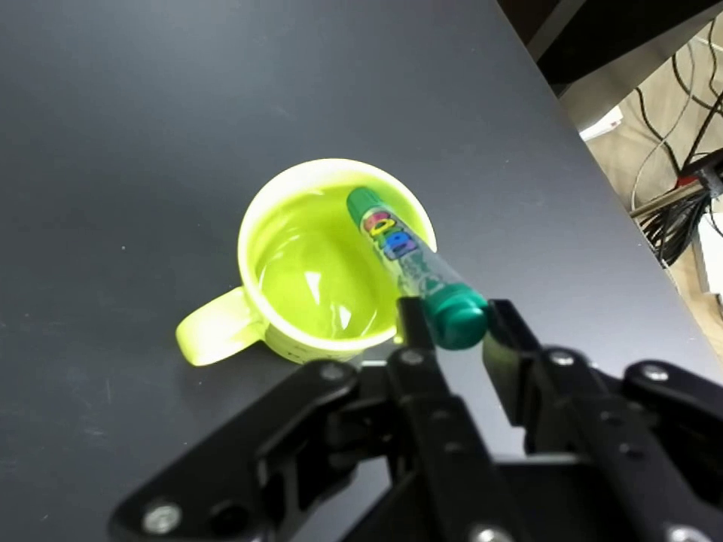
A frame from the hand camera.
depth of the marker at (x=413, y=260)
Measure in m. 0.193
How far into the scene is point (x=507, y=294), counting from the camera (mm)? 353
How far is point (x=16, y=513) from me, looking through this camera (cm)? 27.3
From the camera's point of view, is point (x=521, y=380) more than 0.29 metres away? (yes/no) no
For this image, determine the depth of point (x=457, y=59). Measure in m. 0.390
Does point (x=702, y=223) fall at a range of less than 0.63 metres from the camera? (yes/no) no
